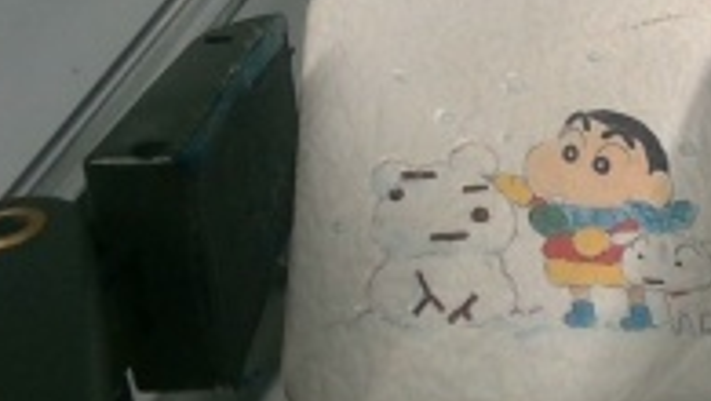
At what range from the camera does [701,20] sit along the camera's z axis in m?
0.09

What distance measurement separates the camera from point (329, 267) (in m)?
0.09

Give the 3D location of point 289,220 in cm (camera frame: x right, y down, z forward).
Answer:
(-0.7, 0.2, 9.3)

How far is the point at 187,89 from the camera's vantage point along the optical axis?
0.263 ft

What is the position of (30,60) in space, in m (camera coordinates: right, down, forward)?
(-0.060, -0.027, 0.157)

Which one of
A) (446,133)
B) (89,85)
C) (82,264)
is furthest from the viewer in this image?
(89,85)

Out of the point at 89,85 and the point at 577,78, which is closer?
the point at 577,78

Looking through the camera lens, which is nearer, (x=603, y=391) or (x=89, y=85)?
(x=603, y=391)

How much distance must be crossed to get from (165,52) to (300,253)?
0.257 feet

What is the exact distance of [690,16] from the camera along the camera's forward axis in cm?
9.4

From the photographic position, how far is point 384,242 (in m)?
0.09

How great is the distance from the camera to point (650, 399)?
0.264 feet

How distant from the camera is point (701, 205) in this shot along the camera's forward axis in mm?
85

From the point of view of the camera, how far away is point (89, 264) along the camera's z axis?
69 mm

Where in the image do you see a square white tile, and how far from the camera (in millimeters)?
(534,195), 87 millimeters

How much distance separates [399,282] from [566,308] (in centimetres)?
1.8

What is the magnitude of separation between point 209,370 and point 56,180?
8.6 centimetres
